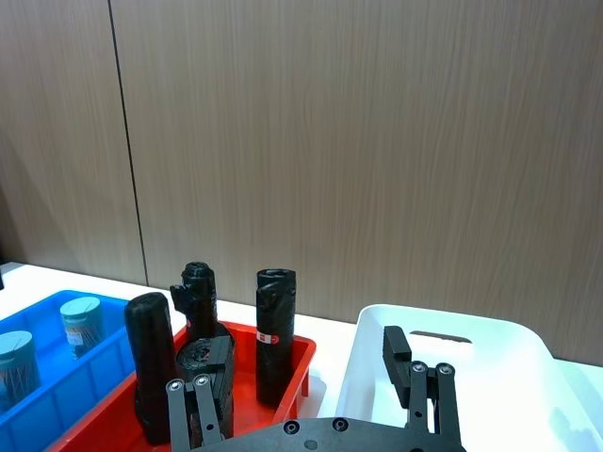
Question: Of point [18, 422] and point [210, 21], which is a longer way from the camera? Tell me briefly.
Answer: Looks like point [210, 21].

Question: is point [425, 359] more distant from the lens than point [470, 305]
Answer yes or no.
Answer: no

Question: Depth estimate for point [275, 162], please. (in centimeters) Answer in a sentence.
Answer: The camera is 59cm from point [275, 162].

